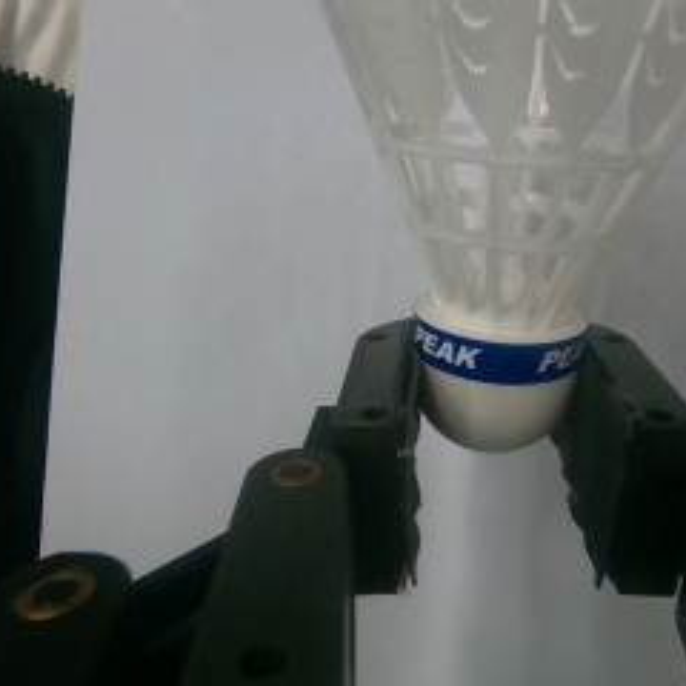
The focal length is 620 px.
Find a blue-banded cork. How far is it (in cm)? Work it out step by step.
Pixel: (493, 375)
Opposite edges: (428, 370), (570, 384)
Size in the image = sqrt((570 - 428)^2 + (384 - 370)^2) = 143 px
Real size: about 1.7 cm
Depth = focal length * real size / size in the image = 620 * 1.7 / 143 = 7.4 cm
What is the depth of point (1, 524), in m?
0.19
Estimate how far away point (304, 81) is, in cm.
17.0
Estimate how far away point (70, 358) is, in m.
0.17
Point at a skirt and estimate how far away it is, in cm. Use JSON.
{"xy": [538, 158], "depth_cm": 5.6}
